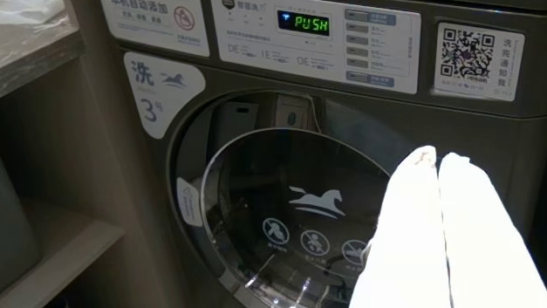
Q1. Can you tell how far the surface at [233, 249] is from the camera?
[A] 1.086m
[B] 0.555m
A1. [A]

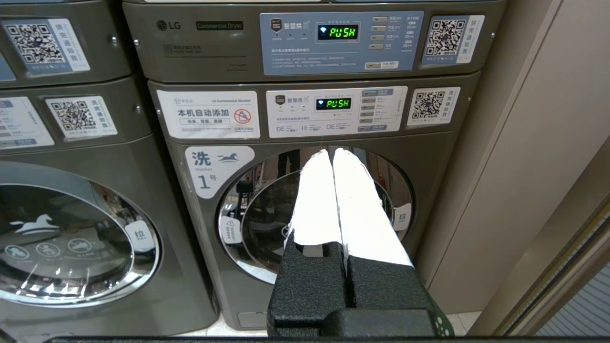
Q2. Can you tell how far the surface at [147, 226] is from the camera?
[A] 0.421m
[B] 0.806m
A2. [B]

